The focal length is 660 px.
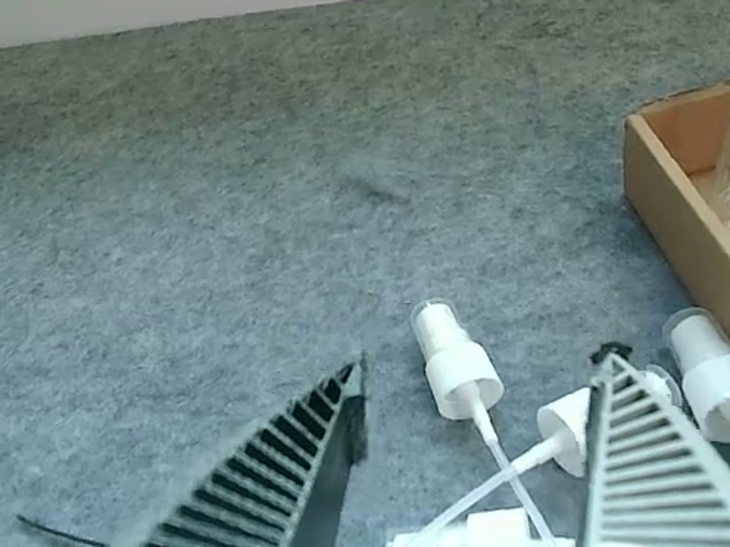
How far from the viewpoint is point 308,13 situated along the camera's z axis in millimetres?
433

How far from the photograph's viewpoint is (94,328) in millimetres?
292

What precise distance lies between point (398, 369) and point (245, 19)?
0.301 m

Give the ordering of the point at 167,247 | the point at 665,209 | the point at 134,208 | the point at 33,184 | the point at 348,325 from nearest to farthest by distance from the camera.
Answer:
the point at 665,209, the point at 348,325, the point at 167,247, the point at 134,208, the point at 33,184

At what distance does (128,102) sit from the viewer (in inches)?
16.10

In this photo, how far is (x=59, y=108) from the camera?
0.420 m

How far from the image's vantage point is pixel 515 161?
0.304 meters

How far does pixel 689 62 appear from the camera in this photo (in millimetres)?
324

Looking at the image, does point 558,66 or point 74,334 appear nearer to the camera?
point 74,334

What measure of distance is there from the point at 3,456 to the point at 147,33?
31.0 cm

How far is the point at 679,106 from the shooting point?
0.247 m

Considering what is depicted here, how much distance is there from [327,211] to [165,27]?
0.239 meters

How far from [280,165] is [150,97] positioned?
4.77 inches

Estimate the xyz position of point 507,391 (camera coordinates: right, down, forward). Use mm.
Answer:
(49, 41, 229)

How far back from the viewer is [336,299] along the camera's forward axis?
0.273 meters

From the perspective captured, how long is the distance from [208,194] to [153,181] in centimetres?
3.7

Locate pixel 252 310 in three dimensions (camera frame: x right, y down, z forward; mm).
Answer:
(-47, 16, 279)

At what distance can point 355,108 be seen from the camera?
0.357 m

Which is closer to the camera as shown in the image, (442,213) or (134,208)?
(442,213)

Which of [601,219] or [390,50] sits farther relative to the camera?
[390,50]

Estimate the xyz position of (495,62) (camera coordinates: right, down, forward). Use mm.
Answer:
(71, -114, 358)

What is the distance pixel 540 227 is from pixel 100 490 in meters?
0.196

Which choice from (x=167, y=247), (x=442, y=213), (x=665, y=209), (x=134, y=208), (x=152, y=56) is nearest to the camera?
(x=665, y=209)
